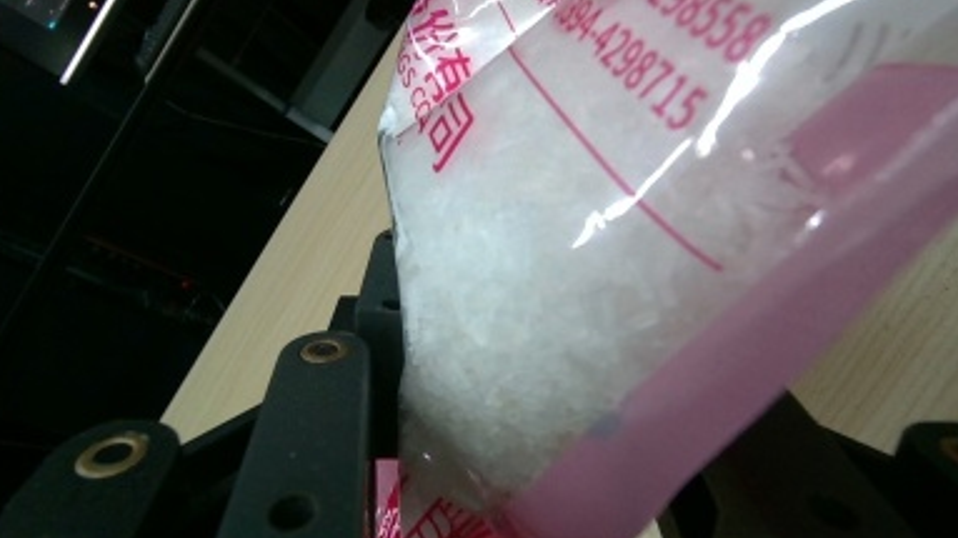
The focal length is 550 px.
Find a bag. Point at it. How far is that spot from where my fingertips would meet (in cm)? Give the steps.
Where the fingertips would meet: pixel (498, 306), depth ≈ 11.4 cm
Bag: pixel (624, 221), depth ≈ 6.1 cm
Ahead = object depth - fingertip depth = 6.1 - 11.4 = -5.3 cm
Right of the fingertips ≈ 1.0 cm
Down from the fingertips ≈ -1.3 cm
Distance = √(ahead² + right² + down²) = √((-5.3)² + 1.0² + (-1.3)²) = 5.5 cm
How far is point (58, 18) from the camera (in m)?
1.263
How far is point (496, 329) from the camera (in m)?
0.071
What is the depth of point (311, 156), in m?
1.770
